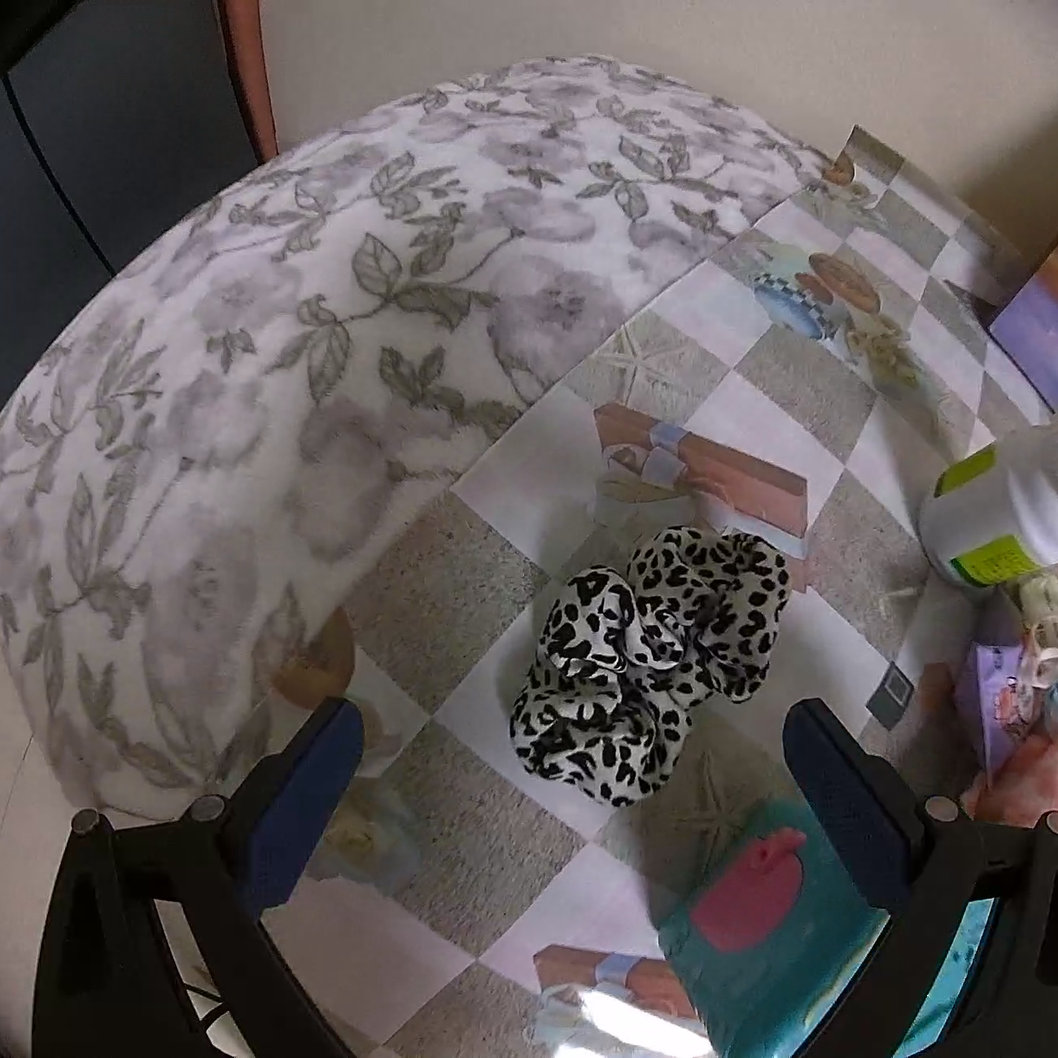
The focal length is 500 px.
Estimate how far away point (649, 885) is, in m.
0.145
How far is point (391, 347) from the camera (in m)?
0.191
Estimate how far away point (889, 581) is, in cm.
18.6
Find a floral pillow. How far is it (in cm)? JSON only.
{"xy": [271, 365], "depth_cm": 18.3}
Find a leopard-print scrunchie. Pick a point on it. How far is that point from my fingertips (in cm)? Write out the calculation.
Where the fingertips would meet: at (568, 689), depth ~ 13.1 cm
Leopard-print scrunchie: at (651, 663), depth ~ 14.0 cm
Forward = object depth - fingertip depth = 14.0 - 13.1 = 0.9 cm
Right of the fingertips ~ 2.4 cm
Down from the fingertips ~ -0.5 cm
Total distance = sqrt(forward**2 + right**2 + down**2) = sqrt(0.9**2 + 2.4**2 + (-0.5)**2) = 2.6 cm
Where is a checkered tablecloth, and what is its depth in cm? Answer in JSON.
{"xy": [775, 382], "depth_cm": 20.7}
